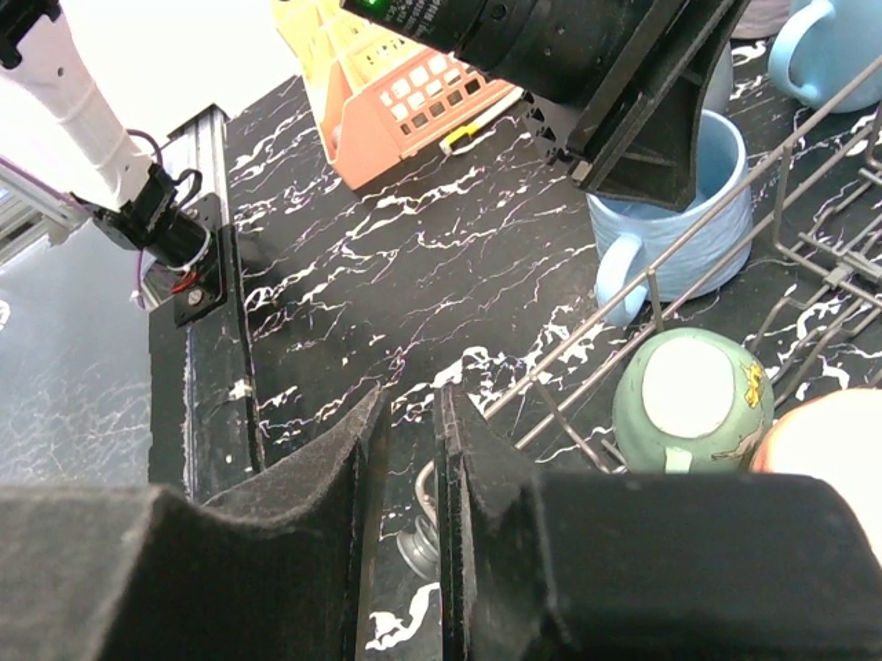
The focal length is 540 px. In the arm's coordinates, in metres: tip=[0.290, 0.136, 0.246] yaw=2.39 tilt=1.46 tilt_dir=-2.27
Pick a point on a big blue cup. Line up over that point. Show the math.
Big blue cup: pixel (631, 230)
Where the gripper would land: (578, 549)
Gap right in the image: about 0.073 m
Gap up in the image: about 0.158 m
Image right, in the arm's axes = (cos(yaw), sin(yaw)) = (cos(2.39), sin(2.39)) = (-0.731, 0.683)
Image up, in the arm's axes = (-sin(yaw), cos(yaw)) = (-0.683, -0.731)
Move = gap right * image right + gap up * image up = 0.073 * (-0.731, 0.683) + 0.158 * (-0.683, -0.731) = (-0.161, -0.066) m
New position = tip + move = (0.290, 0.136) + (-0.161, -0.066) = (0.129, 0.070) m
Length of the move = sqrt((-0.161)^2 + (-0.066)^2) = 0.174 m
Lined up already (within 0.02 m)? 0.174 >= 0.02, so no
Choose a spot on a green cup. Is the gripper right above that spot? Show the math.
Green cup: pixel (693, 405)
Where the gripper would land: (578, 549)
Gap right in the image: about 0.079 m
Gap up in the image: about 0.044 m
Image right, in the arm's axes = (cos(yaw), sin(yaw)) = (cos(2.39), sin(2.39)) = (-0.731, 0.683)
Image up, in the arm's axes = (-sin(yaw), cos(yaw)) = (-0.683, -0.731)
Move = gap right * image right + gap up * image up = 0.079 * (-0.731, 0.683) + 0.044 * (-0.683, -0.731) = (-0.088, 0.022) m
New position = tip + move = (0.290, 0.136) + (-0.088, 0.022) = (0.202, 0.158) m
Length of the move = sqrt((-0.088)^2 + 0.022^2) = 0.091 m
Lined up (within 0.02 m)? 0.091 >= 0.02, so no
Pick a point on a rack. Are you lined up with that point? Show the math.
Rack: pixel (849, 258)
Where the gripper would land: (578, 549)
Gap right in the image: about 0.192 m
Gap up in the image: about 0.145 m
Image right, in the arm's axes = (cos(yaw), sin(yaw)) = (cos(2.39), sin(2.39)) = (-0.731, 0.683)
Image up, in the arm's axes = (-sin(yaw), cos(yaw)) = (-0.683, -0.731)
Move = gap right * image right + gap up * image up = 0.192 * (-0.731, 0.683) + 0.145 * (-0.683, -0.731) = (-0.239, 0.025) m
New position = tip + move = (0.290, 0.136) + (-0.239, 0.025) = (0.051, 0.161) m
Length of the move = sqrt((-0.239)^2 + 0.025^2) = 0.240 m
Lined up (within 0.02 m)? 0.240 >= 0.02, so no
